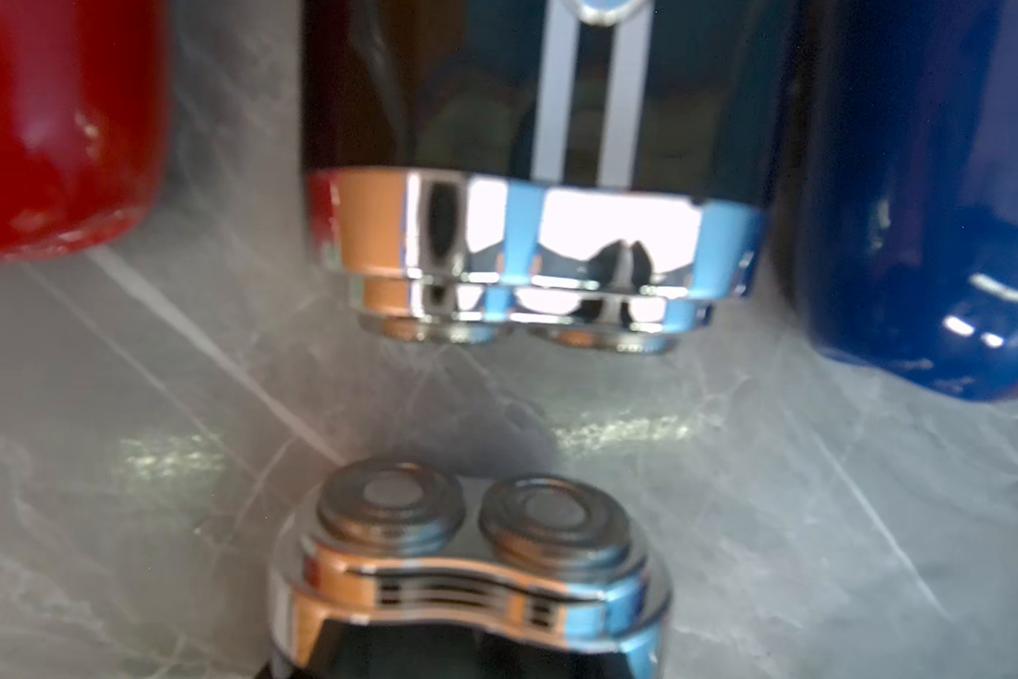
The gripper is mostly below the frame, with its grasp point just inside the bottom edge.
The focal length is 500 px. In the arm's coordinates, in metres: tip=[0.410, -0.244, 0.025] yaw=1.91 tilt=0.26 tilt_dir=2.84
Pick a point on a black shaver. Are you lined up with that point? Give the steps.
Black shaver: at (470, 574)
Where the gripper would land: (452, 650)
Offset right in the image ≈ -0.002 m
Offset up in the image ≈ 0.039 m
Image right, in the arm's axes = (cos(yaw), sin(yaw)) = (cos(1.91), sin(1.91)) = (-0.333, 0.943)
Image up, in the arm's axes = (-sin(yaw), cos(yaw)) = (-0.943, -0.333)
Move = offset right · image right + offset up · image up = -0.002 · (-0.333, 0.943) + 0.039 · (-0.943, -0.333) = (-0.036, -0.015) m
Goal = tip + move = (0.410, -0.244) + (-0.036, -0.015) = (0.374, -0.259) m
Distance to move = √((-0.036)² + (-0.015)²) = 0.039 m
Lined up (within 0.02 m)? 0.039 ≥ 0.02, so no
